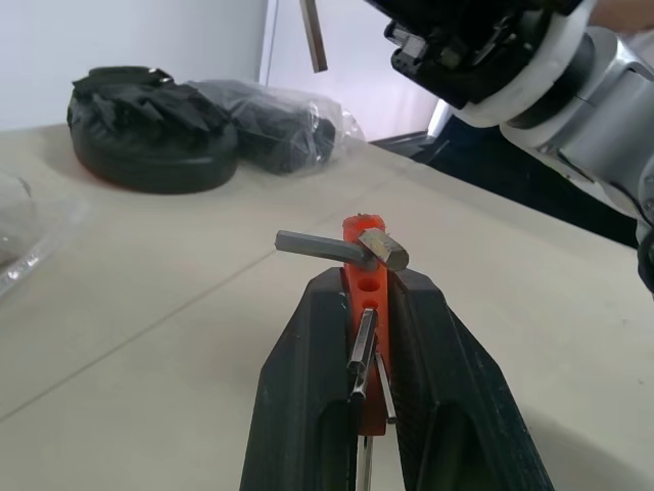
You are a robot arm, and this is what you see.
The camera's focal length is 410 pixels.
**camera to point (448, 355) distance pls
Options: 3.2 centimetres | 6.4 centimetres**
6.4 centimetres

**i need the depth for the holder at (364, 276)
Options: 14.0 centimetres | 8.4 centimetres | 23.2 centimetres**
8.4 centimetres

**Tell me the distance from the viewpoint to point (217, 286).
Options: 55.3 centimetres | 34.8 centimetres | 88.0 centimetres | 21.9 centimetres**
34.8 centimetres

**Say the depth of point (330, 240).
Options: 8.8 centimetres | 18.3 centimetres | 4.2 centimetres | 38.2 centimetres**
8.8 centimetres

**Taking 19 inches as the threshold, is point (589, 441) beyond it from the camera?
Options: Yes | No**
No

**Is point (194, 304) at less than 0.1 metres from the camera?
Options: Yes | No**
No

